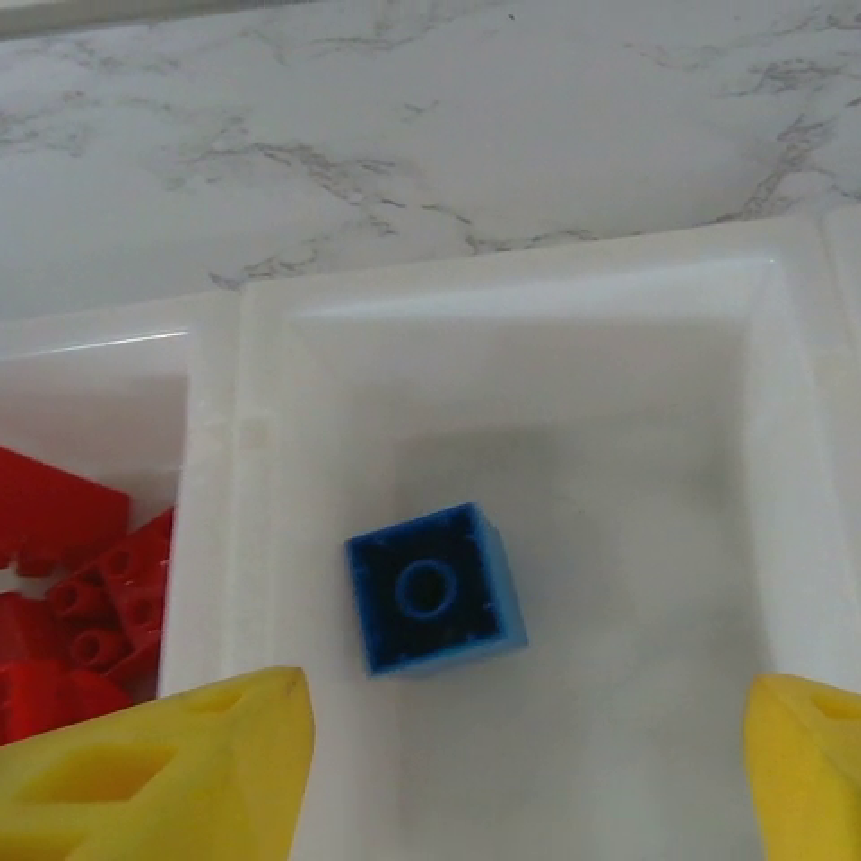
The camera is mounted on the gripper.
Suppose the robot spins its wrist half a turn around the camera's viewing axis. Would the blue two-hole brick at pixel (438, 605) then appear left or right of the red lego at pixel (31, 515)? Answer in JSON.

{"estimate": "left"}

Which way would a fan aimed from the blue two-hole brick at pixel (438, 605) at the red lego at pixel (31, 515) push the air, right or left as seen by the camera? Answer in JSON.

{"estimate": "left"}

